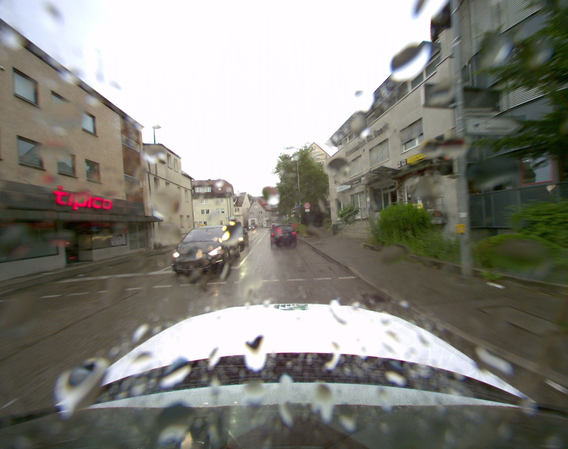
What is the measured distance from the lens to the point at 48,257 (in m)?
9.16

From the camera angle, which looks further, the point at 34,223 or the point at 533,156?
the point at 34,223

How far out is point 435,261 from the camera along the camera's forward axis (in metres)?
5.72

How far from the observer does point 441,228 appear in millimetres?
11385

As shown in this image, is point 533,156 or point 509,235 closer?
point 509,235

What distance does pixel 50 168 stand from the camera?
955cm

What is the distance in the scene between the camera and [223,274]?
268 inches

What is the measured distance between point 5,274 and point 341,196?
22.2 m

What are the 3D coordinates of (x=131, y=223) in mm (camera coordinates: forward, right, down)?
(15087, -11094, 22)

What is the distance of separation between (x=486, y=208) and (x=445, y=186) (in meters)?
2.19

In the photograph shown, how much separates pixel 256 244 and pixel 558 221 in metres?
14.4

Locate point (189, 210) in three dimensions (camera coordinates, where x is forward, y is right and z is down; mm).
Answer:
(24763, -11538, -1431)

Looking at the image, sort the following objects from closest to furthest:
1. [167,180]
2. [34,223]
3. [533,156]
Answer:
[533,156], [34,223], [167,180]

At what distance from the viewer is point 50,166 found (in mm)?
9578

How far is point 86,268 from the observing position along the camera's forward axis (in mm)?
9708

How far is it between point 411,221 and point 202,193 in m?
52.8

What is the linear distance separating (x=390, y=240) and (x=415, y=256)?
9.17ft

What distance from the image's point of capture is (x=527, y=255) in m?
4.65

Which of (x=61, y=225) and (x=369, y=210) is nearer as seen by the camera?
(x=61, y=225)

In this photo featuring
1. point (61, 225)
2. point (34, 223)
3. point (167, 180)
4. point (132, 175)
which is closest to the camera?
point (34, 223)

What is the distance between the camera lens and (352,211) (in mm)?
18012

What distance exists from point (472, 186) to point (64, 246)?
818 inches

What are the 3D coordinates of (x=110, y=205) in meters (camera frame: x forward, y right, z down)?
(11.50, -9.58, -0.94)
